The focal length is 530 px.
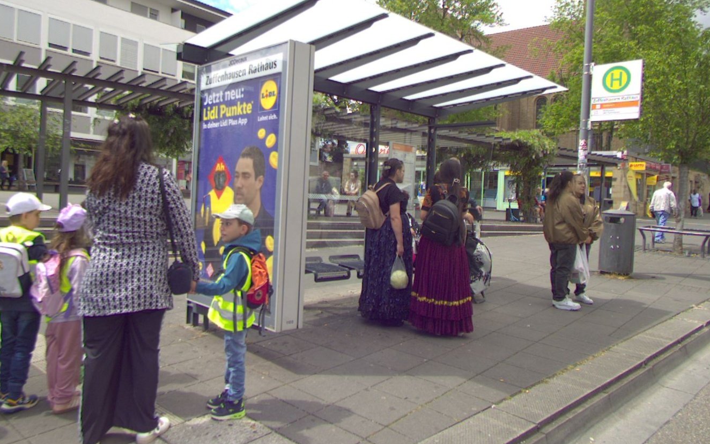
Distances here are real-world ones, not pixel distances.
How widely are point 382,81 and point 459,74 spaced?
0.81 metres

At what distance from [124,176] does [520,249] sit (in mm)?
10221

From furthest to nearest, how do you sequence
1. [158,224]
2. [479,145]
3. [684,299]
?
[479,145] → [684,299] → [158,224]

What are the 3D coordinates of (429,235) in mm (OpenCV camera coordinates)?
(682, 117, 5031)

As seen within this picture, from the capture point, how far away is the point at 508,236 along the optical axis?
14.3m

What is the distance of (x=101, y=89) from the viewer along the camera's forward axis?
10.9m

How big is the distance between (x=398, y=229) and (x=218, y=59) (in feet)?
7.29

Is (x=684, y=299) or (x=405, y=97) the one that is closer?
(x=405, y=97)

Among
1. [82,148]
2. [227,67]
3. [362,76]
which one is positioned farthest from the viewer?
[82,148]

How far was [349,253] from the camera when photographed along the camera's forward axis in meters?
6.01

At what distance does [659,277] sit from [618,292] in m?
1.94

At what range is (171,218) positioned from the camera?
2.69 metres

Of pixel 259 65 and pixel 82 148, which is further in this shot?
pixel 82 148

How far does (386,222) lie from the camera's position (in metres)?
5.19

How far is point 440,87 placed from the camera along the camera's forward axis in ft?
21.4

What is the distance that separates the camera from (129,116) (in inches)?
99.9

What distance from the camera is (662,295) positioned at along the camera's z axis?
24.4 feet

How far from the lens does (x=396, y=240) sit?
5119mm

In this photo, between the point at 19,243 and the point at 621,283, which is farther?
the point at 621,283

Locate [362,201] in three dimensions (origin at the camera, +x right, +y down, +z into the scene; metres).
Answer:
(0.07, -0.20, 5.17)

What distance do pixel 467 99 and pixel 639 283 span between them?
3.80m

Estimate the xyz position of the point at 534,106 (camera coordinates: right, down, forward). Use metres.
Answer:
(18.99, -11.88, 58.12)

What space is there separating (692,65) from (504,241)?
5.35 meters
